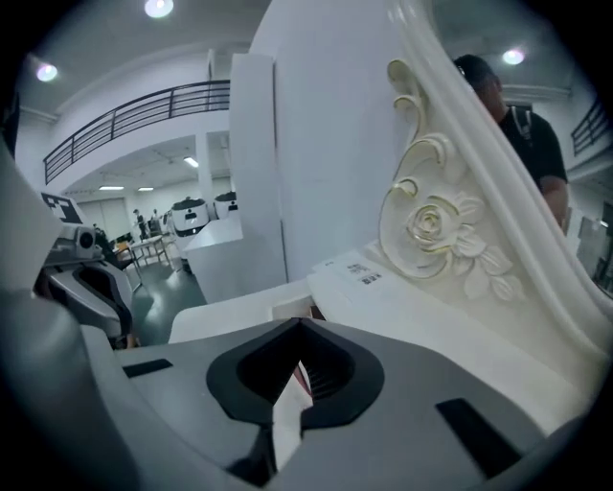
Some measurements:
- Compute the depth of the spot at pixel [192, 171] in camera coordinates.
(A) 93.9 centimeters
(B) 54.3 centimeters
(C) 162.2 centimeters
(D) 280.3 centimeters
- (D) 280.3 centimeters
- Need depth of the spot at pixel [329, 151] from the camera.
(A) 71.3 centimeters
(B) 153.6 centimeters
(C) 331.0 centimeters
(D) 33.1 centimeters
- (D) 33.1 centimeters
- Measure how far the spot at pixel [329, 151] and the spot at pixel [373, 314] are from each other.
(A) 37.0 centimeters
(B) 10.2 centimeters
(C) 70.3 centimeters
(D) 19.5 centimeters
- (A) 37.0 centimeters
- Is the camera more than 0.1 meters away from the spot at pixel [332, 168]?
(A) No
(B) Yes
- (B) Yes
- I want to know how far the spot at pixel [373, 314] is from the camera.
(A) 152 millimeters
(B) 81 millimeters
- (A) 152 millimeters
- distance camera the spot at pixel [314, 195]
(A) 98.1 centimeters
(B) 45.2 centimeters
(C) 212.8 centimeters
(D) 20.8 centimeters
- (B) 45.2 centimeters
